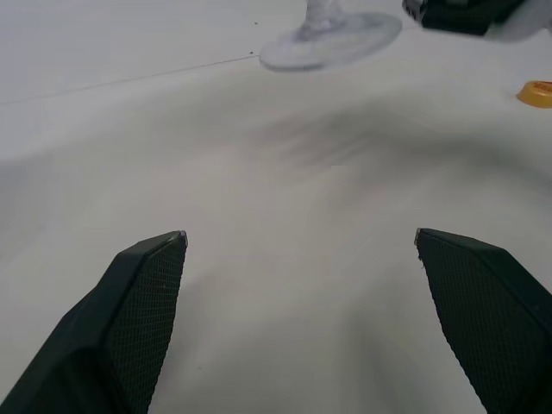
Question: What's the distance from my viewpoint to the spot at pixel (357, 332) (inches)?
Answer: Somewhere near 5.2 inches.

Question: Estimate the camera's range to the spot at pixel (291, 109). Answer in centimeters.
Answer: The camera is 28.2 centimeters from the spot at pixel (291, 109).

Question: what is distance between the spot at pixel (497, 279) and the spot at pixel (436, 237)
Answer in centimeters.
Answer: That's roughly 2.5 centimeters.

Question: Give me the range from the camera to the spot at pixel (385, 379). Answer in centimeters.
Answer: It's 11.7 centimeters away.

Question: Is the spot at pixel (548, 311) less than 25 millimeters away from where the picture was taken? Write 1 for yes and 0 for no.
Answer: 0

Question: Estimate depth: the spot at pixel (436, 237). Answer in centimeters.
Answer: Approximately 9.3 centimeters.

